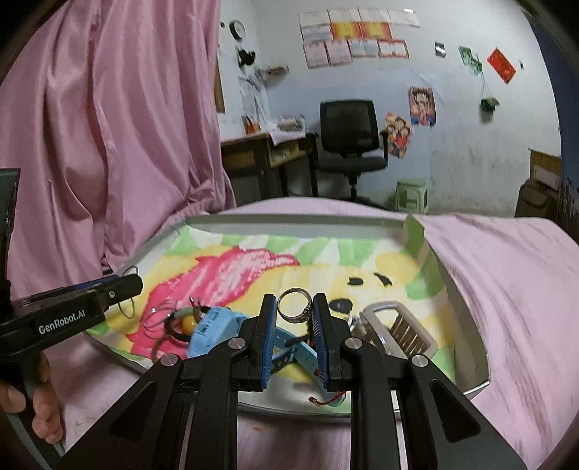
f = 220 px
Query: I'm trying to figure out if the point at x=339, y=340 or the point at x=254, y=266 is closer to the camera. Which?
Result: the point at x=339, y=340
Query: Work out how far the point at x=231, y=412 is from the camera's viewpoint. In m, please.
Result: 0.05 meters
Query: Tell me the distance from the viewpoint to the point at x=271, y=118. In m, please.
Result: 1.84 meters
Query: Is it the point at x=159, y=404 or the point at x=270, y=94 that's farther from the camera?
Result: the point at x=270, y=94
